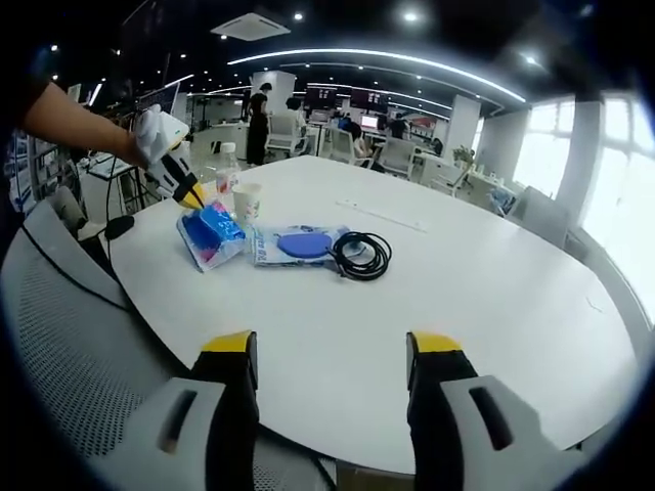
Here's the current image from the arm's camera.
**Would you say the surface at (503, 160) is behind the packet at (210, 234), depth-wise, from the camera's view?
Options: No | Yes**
Yes

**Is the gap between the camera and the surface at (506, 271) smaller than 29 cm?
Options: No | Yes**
No

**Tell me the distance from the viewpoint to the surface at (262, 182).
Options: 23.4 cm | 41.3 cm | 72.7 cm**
72.7 cm

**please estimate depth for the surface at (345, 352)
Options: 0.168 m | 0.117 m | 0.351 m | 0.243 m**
0.243 m

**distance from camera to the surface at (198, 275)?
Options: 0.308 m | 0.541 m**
0.308 m

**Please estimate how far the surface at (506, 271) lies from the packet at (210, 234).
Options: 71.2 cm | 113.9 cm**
71.2 cm

